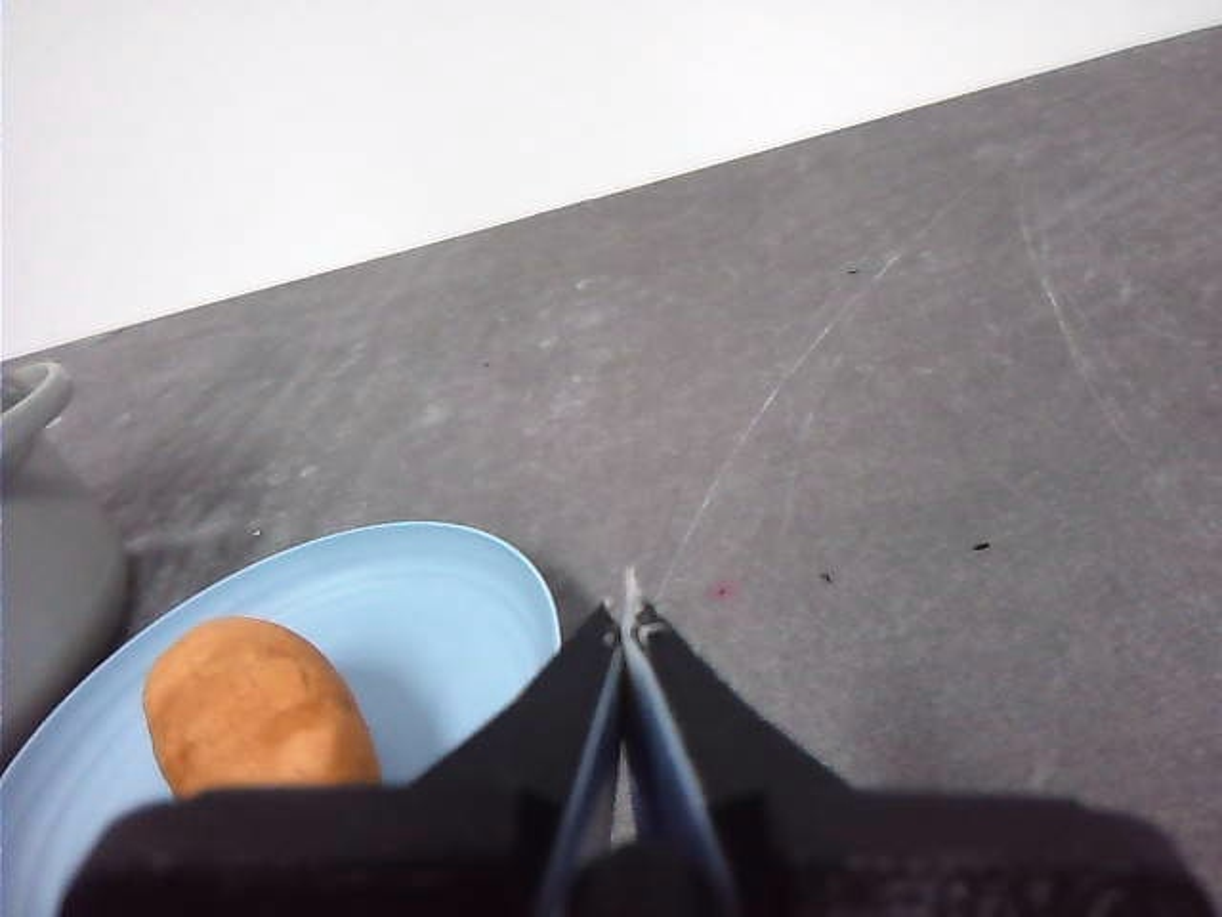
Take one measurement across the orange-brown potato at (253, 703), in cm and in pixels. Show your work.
Actual size ≈ 6.1 cm
Endpoints: (146, 710), (353, 697)
Size in pixels = √((353 - 146)² + (710 - 697)²) = 207 px
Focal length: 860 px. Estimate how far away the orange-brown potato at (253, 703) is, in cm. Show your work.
Distance from the camera = focal length × actual size / size in pixels = 860 × 6.1 / 207 = 25.3 cm
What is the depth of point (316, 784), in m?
0.23
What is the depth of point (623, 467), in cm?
39.3
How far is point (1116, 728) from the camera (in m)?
0.23
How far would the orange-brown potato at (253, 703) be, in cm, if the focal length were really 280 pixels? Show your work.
Distance from the camera = focal length × actual size / size in pixels = 280 × 6.1 / 207 = 8.3 cm
